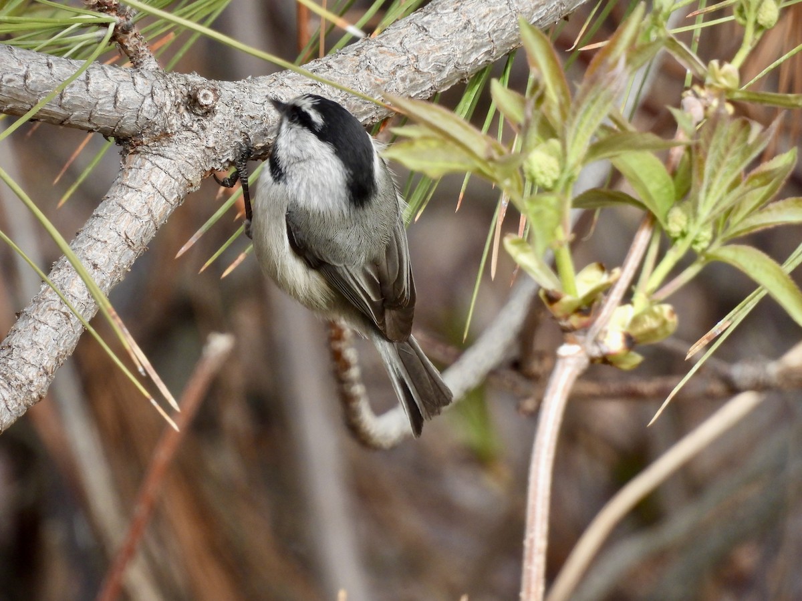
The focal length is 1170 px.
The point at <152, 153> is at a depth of 25.5 cm.
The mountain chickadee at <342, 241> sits 38.6 cm from the camera.
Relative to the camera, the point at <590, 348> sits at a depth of 20.6 cm.
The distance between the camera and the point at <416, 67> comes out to 27.9 cm.
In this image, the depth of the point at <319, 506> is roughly 48.9 cm.
